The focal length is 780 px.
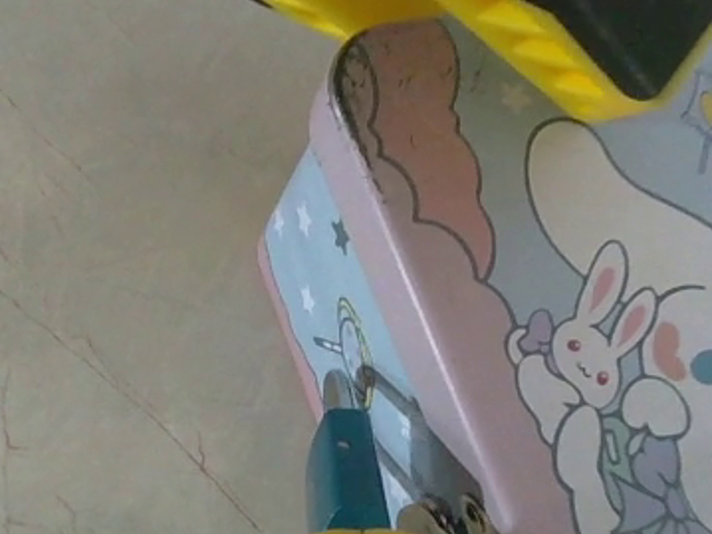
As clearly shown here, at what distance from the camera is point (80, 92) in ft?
0.62

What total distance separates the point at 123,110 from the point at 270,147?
3.7 cm

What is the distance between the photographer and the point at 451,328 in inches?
4.52

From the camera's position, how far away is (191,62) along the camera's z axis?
0.20 meters

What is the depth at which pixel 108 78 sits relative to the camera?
194mm

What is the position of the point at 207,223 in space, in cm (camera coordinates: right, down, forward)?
(-3.6, -1.0, 18.9)

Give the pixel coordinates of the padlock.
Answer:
(352, 473)

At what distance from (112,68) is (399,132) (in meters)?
0.10

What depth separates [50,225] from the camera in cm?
17.6

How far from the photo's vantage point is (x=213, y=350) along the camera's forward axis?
17.8 cm

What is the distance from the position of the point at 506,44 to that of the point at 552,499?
6.4 centimetres

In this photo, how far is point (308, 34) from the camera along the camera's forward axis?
0.714ft

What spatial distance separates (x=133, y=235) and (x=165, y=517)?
64 millimetres

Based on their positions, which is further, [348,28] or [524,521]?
[348,28]

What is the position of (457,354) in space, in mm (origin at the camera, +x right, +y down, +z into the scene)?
(15, 13, 114)

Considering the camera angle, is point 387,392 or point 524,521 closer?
point 524,521

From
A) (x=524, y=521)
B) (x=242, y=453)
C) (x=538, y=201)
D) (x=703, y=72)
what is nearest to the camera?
(x=524, y=521)

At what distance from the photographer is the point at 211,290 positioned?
0.601 ft
